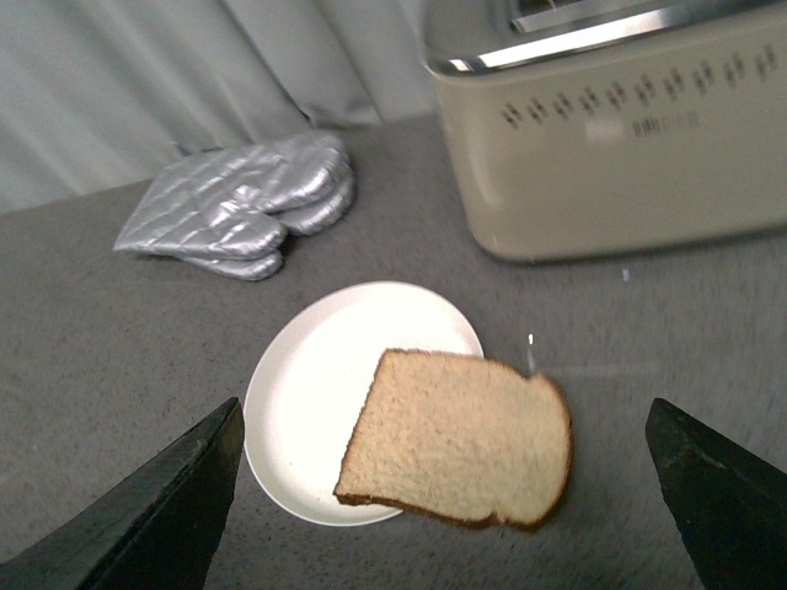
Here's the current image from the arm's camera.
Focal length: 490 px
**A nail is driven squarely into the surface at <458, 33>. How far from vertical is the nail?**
3°

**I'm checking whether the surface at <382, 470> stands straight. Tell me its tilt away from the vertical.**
87°

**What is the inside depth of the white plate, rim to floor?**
16 mm

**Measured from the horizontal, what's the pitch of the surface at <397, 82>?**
85°

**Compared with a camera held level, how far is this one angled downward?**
50°

